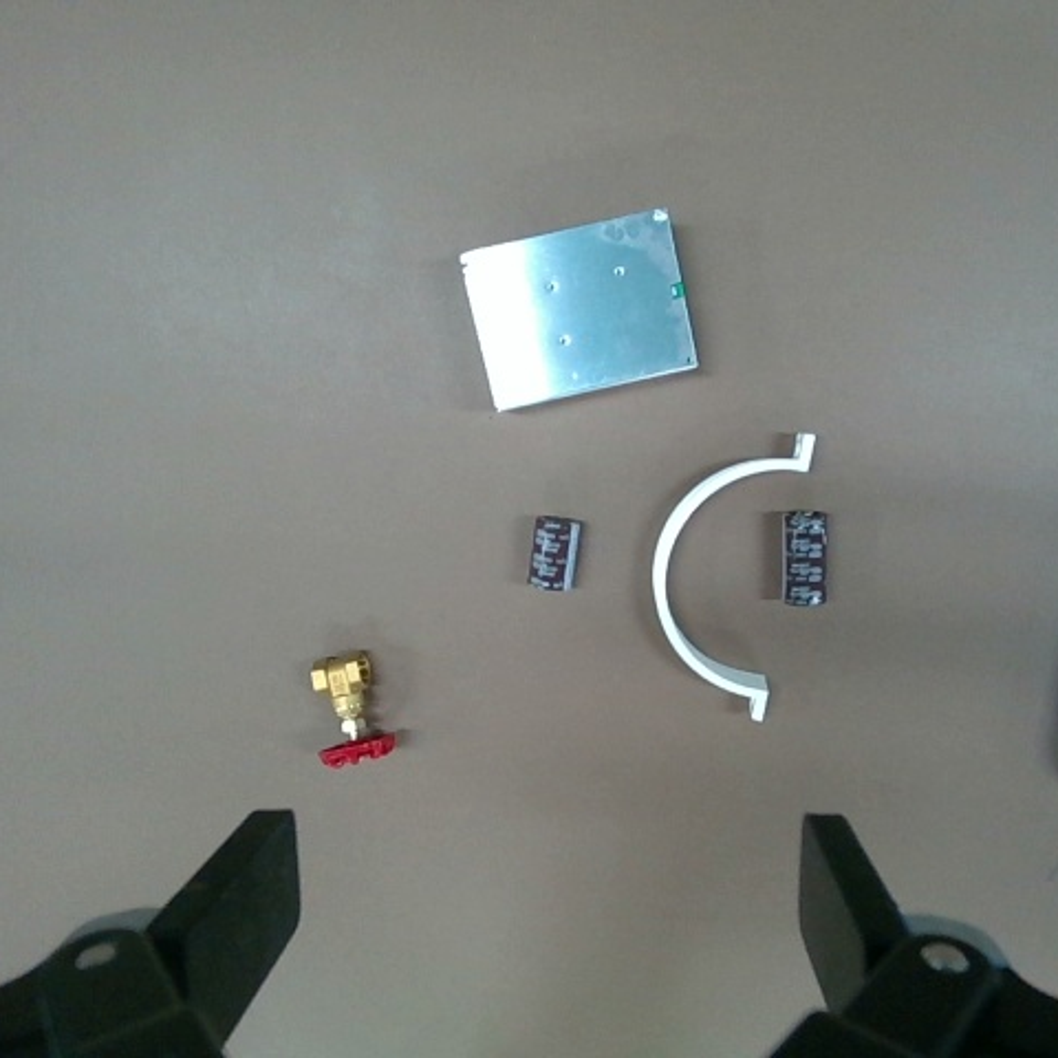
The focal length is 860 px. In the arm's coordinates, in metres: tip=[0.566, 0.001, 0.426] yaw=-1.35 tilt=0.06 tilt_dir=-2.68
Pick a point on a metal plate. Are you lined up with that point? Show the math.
Metal plate: pixel (578, 307)
Going straight down, the gripper lands at: (578, 544)
Offset right in the picture ≈ 0.004 m
Offset up in the picture ≈ 0.150 m
Picture right, in the arm's axes = (cos(yaw), sin(yaw)) = (cos(-1.35), sin(-1.35)) = (0.219, -0.976)
Picture up, in the arm's axes = (-sin(yaw), cos(yaw)) = (0.976, 0.219)
Move = offset right × picture right + offset up × picture up = 0.004 × (0.219, -0.976) + 0.150 × (0.976, 0.219) = (0.147, 0.029) m
Target = tip + move = (0.566, 0.001) + (0.147, 0.029) = (0.713, 0.030) m
Distance to move = √(0.147² + 0.029²) = 0.150 m
Lined up (within 0.02 m)? 0.150 ≥ 0.02, so no
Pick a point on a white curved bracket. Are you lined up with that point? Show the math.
White curved bracket: pixel (750, 684)
Going straight down, the gripper lands at: (578, 544)
Offset right in the picture ≈ 0.115 m
Offset up in the picture ≈ -0.103 m
Picture right, in the arm's axes = (cos(yaw), sin(yaw)) = (cos(-1.35), sin(-1.35)) = (0.219, -0.976)
Picture up, in the arm's axes = (-sin(yaw), cos(yaw)) = (0.976, 0.219)
Move = offset right × picture right + offset up × picture up = 0.115 × (0.219, -0.976) + (-0.103) × (0.976, 0.219) = (-0.075, -0.135) m
Target = tip + move = (0.566, 0.001) + (-0.075, -0.135) = (0.491, -0.134) m
Distance to move = √((-0.075)² + (-0.135)²) = 0.154 m
Lined up (within 0.02 m)? 0.154 ≥ 0.02, so no
